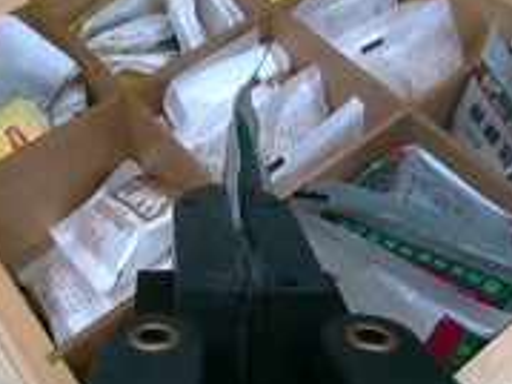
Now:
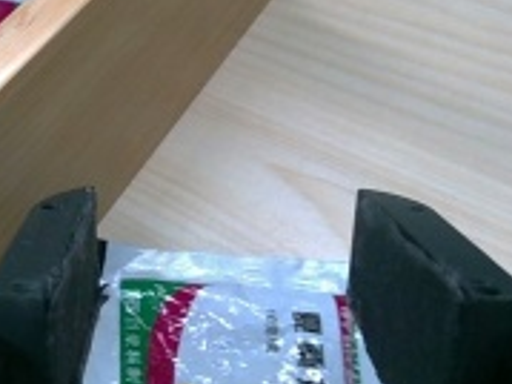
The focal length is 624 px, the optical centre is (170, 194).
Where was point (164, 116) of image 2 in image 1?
out of view
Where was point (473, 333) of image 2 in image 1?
on the gripper
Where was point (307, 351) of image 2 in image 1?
out of view
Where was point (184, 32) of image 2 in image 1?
out of view
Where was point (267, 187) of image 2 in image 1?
out of view
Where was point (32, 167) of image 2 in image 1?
out of view
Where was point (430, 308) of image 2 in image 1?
on the gripper
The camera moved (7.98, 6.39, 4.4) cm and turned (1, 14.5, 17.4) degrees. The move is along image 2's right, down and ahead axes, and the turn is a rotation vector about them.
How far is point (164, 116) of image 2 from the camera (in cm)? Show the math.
Same point in image 1: out of view, so can't triangulate
Depth by eye ≈ 19.8 cm
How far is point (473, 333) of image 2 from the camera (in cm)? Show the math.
Same point in image 1: it moves with the camera, so can't triangulate
Depth by eye ≈ 7.0 cm
